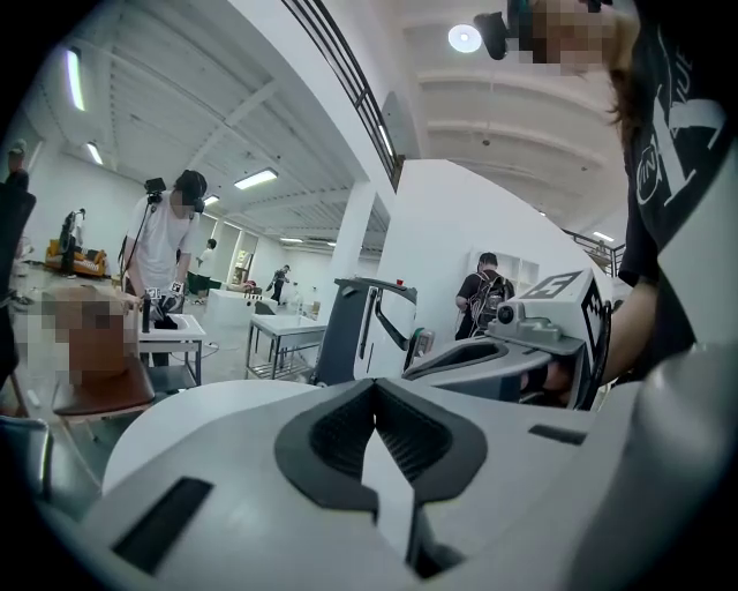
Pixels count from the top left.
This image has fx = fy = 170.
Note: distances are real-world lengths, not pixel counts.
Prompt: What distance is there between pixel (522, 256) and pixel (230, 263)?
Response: About 7.32m.

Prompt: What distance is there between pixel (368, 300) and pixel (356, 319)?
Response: About 0.17m.

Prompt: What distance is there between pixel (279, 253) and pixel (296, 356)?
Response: About 4.28m.

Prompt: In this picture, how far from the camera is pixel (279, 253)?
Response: Pixel (279, 253) sits about 5.35m away.

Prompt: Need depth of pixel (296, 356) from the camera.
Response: Approximately 2.27m.

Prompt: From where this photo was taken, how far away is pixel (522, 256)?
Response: About 2.03m.

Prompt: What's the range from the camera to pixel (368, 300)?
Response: Its depth is about 1.34m.

